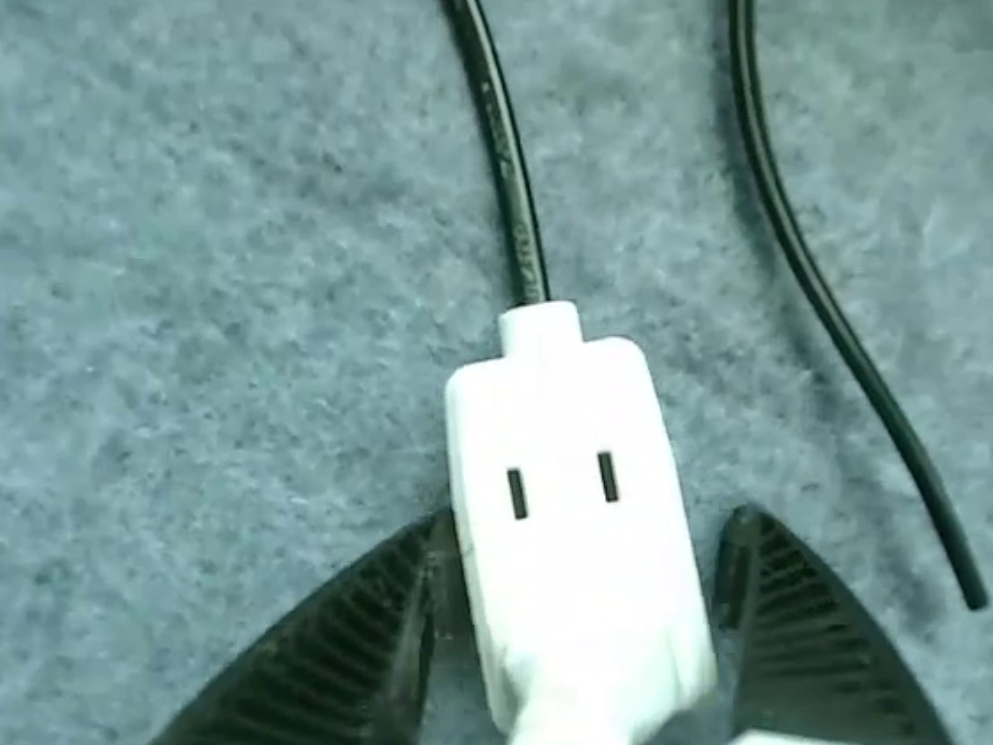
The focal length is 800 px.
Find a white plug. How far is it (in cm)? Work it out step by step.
Position in the image: (569, 512)
Endpoints: (464, 571), (687, 527)
Size in pixels = sqrt((687 - 464)^2 + (571 - 527)^2) = 227 px
Real size ≈ 2.9 cm
Depth = focal length * real size / size in pixels = 800 * 2.9 / 227 = 10.2 cm
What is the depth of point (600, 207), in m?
0.124
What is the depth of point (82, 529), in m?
0.123
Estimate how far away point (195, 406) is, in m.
0.123
